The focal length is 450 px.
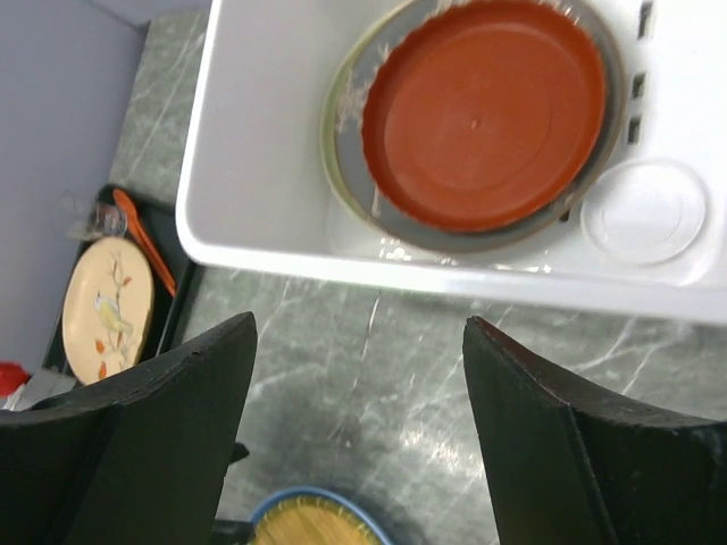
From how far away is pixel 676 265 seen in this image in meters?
0.284

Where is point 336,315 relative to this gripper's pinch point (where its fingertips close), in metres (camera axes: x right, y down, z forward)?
(-0.029, 0.025, 0.285)

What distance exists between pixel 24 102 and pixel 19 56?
58mm

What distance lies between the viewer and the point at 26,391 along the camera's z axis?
272mm

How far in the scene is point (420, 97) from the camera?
0.355 m

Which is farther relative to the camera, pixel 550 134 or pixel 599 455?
pixel 550 134

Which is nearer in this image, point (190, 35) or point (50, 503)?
point (50, 503)

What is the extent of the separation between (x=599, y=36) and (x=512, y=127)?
78mm

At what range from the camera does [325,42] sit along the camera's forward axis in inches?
15.59

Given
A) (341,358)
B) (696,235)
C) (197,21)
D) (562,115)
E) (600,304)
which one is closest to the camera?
(600,304)

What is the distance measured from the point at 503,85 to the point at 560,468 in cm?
31.4

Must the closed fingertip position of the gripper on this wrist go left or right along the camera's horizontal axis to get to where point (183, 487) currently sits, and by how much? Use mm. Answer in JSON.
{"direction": "left", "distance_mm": 35}

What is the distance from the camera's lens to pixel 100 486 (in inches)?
2.63

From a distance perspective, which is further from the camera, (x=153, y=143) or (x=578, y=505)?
(x=153, y=143)

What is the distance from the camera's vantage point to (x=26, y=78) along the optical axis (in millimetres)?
598

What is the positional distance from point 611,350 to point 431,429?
154mm

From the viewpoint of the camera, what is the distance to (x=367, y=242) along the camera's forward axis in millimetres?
399

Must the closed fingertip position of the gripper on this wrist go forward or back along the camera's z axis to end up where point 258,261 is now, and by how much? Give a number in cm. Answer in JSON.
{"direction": "forward", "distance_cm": 11.5}

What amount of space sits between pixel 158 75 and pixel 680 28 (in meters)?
0.633

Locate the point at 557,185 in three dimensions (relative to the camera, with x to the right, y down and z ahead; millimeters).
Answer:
(123, -56, 295)

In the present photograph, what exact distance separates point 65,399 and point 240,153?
0.282 metres

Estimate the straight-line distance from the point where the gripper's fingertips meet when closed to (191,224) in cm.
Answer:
20.0

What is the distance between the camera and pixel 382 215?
34.6 cm

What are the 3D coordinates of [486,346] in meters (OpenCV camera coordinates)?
(0.030, 0.020, 0.116)

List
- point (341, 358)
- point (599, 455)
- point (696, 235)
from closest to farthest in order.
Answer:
point (599, 455) < point (696, 235) < point (341, 358)

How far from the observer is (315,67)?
39.3cm

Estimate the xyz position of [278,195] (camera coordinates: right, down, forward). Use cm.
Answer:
(-7.7, -6.2, 37.1)
